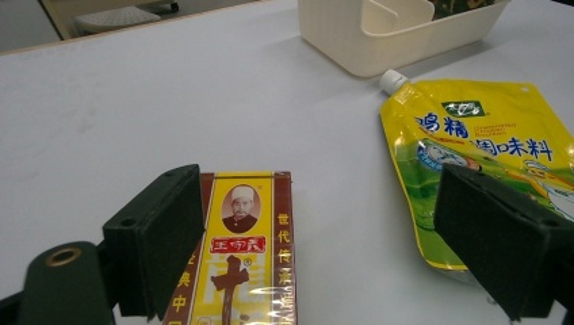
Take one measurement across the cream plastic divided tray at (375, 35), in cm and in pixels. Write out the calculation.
Physical span ≈ 21.2 cm
Opposite edges: (305, 38), (481, 38)
Apparent span = 481 − 305 = 176 px
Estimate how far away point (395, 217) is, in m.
0.190
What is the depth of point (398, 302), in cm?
15.4
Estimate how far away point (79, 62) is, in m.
0.318
